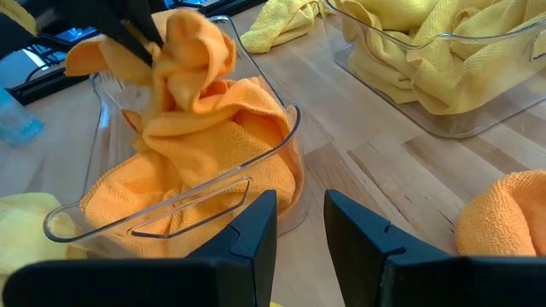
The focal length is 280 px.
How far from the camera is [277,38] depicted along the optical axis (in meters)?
0.461

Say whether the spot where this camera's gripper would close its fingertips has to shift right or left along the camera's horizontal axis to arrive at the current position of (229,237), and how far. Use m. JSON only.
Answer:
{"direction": "left", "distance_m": 0.021}

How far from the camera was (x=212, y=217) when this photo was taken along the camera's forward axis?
183 millimetres

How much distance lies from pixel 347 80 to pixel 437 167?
0.165 metres

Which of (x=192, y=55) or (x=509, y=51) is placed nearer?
(x=509, y=51)

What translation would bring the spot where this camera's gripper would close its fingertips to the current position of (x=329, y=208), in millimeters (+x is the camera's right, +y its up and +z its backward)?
(9, 0, 12)

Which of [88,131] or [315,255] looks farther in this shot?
[88,131]

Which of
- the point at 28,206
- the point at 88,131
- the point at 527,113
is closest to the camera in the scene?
the point at 527,113

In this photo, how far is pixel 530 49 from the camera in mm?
192

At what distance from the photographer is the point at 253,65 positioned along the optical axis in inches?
17.20

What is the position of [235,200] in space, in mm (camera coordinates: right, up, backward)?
(-25, -30, -179)

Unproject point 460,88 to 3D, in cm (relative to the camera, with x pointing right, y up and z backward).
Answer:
(14.7, 5.3, -21.8)

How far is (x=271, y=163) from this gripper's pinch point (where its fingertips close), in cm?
9.7

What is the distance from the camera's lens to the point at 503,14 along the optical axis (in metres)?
0.212

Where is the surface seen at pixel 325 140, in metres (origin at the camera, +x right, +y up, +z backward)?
(0.054, 0.015, -0.298)

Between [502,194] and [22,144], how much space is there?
24.50 inches

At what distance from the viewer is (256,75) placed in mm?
418

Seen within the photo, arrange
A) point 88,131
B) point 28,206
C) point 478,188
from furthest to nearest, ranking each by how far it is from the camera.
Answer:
point 88,131 > point 28,206 > point 478,188

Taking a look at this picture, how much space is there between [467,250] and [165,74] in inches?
10.48

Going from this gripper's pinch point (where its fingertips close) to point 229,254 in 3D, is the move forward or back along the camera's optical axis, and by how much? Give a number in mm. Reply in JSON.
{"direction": "back", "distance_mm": 50}

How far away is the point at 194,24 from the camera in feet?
0.742

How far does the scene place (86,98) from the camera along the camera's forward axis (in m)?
0.516

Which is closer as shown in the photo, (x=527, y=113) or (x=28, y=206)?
(x=527, y=113)

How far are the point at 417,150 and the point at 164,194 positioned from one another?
0.231m

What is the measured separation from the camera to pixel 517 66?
0.665 feet

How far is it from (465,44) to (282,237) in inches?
7.89

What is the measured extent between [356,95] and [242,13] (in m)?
0.407
